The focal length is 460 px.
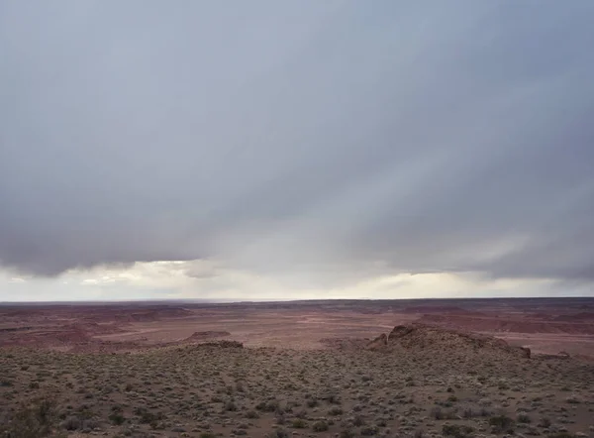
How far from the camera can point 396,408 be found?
1856 cm

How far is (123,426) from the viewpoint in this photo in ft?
50.0

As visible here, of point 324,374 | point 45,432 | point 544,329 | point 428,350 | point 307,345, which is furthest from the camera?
point 544,329

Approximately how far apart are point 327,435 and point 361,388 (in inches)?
345

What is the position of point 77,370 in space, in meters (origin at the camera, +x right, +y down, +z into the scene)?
(-11.98, 8.24, 24.97)

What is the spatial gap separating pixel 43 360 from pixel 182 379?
9.35 meters

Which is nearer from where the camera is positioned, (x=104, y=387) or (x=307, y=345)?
(x=104, y=387)

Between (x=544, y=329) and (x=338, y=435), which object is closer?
(x=338, y=435)

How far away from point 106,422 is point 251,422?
5.05m

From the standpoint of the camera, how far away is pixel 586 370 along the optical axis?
29016 millimetres

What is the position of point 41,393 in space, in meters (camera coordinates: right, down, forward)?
(-10.34, 7.06, 18.47)

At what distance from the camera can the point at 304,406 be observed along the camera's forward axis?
19719 millimetres

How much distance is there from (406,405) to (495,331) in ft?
222

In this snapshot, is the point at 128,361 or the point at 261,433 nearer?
the point at 261,433

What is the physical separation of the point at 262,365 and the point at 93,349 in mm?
27926

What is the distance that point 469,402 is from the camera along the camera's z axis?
19031 millimetres

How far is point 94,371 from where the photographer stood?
82.2 ft

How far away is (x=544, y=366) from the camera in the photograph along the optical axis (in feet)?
99.1

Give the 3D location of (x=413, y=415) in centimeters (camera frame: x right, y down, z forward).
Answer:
(441, 745, 1733)

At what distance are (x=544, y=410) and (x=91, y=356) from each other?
29049 mm

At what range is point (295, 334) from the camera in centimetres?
7306

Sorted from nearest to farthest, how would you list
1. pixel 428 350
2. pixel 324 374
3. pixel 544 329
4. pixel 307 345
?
pixel 324 374 < pixel 428 350 < pixel 307 345 < pixel 544 329

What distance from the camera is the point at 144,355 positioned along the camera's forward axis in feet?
124
